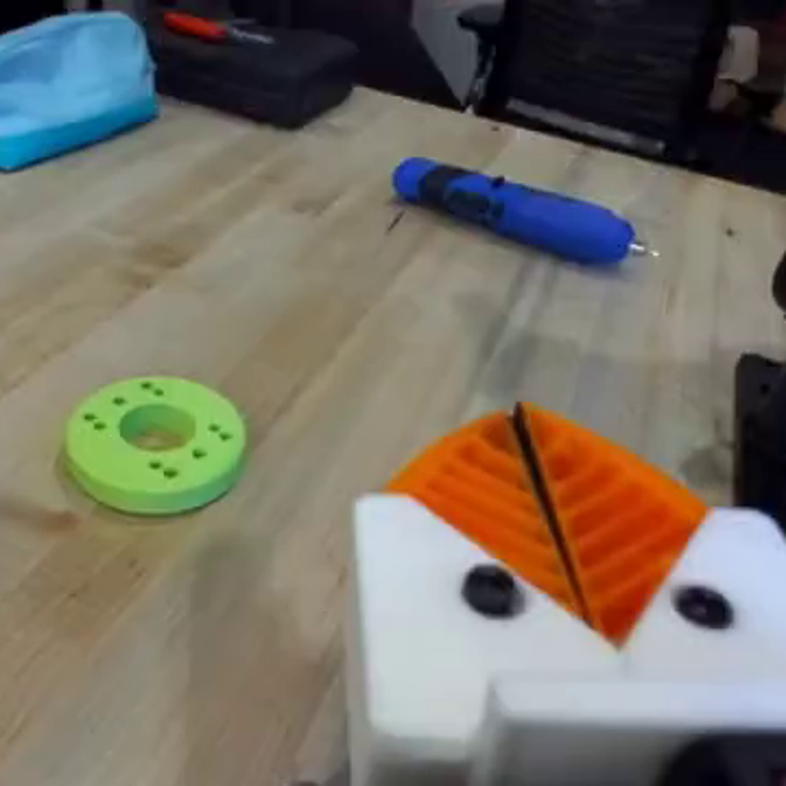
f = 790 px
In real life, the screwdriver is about 23 centimeters long.
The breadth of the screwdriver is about 4 centimeters.
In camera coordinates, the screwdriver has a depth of 65 centimeters.
